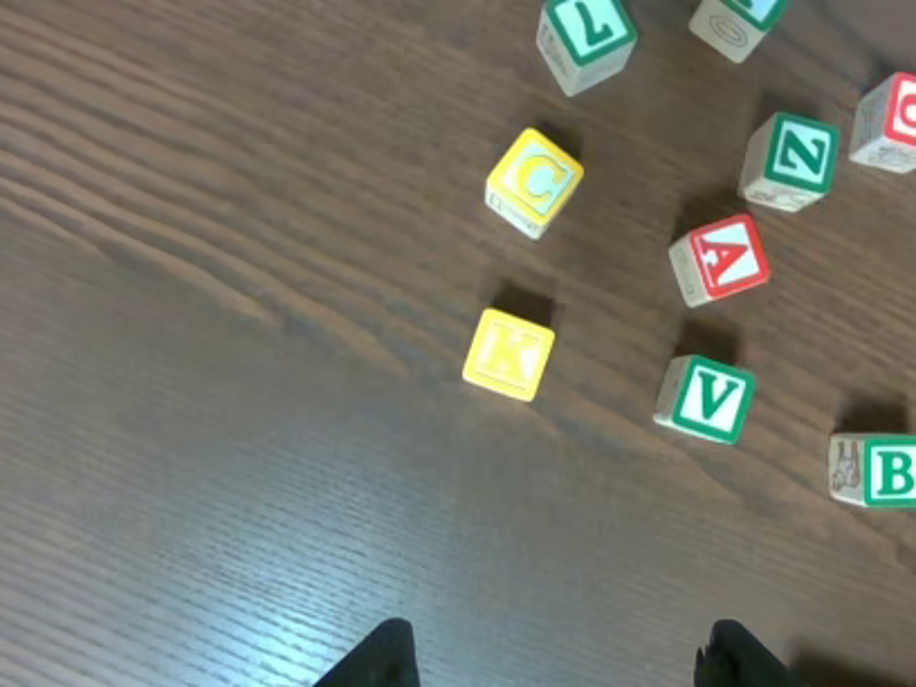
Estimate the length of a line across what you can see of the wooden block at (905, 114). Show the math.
Real span ≈ 4.0 cm
Endpoints: (892, 171), (915, 78)
Span in pixels = √((915 - 892)² + (171 - 78)²) = 96 px
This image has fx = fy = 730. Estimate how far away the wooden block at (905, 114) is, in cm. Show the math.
Depth = focal length × real span / span in pixels = 730 × 4.0 / 96 = 30.4 cm
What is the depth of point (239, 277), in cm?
30.8
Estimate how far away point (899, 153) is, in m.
0.321
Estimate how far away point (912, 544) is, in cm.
34.6
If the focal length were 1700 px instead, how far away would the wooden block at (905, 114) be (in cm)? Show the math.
Depth = focal length × real span / span in pixels = 1700 × 4.0 / 96 = 70.8 cm
